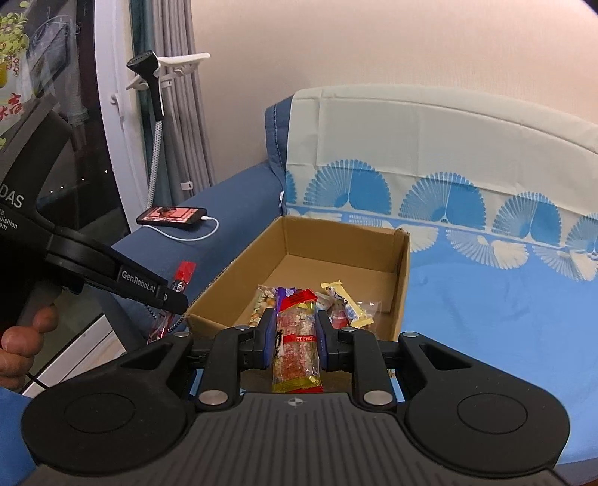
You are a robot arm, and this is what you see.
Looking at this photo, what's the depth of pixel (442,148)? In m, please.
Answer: about 0.680m
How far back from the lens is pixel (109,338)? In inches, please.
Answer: about 40.4in
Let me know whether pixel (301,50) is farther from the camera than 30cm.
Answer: yes
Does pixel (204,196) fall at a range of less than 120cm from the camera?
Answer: yes
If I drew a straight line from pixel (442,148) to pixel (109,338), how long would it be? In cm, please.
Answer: about 149.7cm
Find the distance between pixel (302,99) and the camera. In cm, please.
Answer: about 79.4cm
